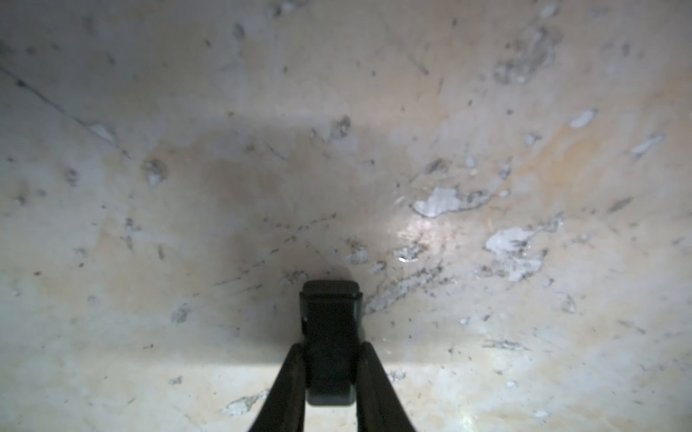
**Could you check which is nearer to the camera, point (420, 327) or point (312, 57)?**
Point (312, 57)

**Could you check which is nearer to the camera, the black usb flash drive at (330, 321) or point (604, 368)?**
The black usb flash drive at (330, 321)

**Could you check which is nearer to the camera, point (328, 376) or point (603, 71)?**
Point (603, 71)

